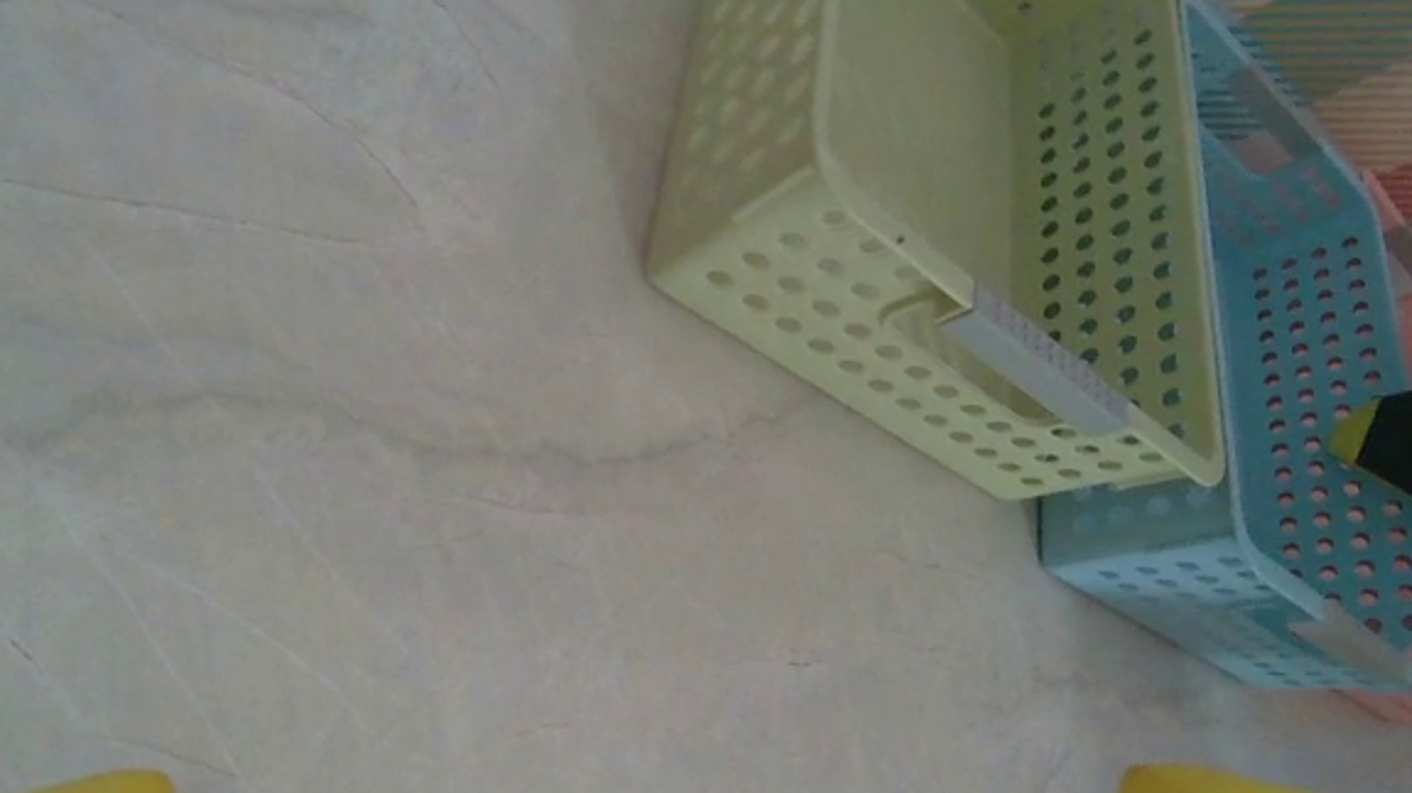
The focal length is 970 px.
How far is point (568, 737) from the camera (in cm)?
24.5
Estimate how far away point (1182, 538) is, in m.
0.343
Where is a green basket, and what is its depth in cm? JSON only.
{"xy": [931, 195], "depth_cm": 41.8}
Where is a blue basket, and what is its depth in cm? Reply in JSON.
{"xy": [1297, 600], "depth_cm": 35.4}
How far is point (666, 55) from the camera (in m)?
0.334
